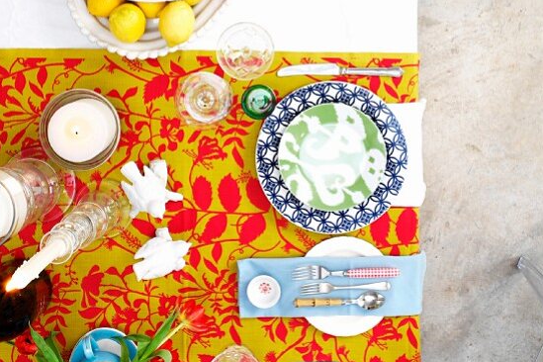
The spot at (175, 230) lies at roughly 187.4 cm from the camera.
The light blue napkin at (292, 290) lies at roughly 184.6 cm from the camera.
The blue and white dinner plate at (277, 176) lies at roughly 184.3 cm from the camera.
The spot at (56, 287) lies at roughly 186.9 cm from the camera.
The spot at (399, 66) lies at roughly 189.4 cm from the camera.
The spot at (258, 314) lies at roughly 185.0 cm from the camera.
